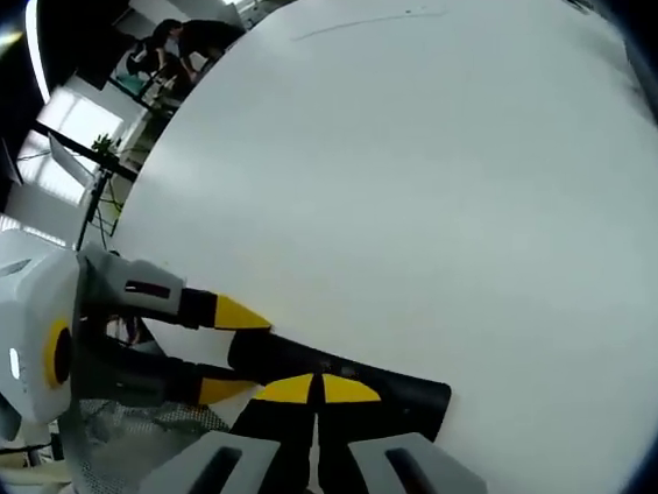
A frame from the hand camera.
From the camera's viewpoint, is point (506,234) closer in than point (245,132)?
Yep
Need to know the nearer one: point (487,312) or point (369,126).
point (487,312)
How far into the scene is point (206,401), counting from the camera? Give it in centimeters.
12
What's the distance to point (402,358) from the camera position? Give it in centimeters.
13
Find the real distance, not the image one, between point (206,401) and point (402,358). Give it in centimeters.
13
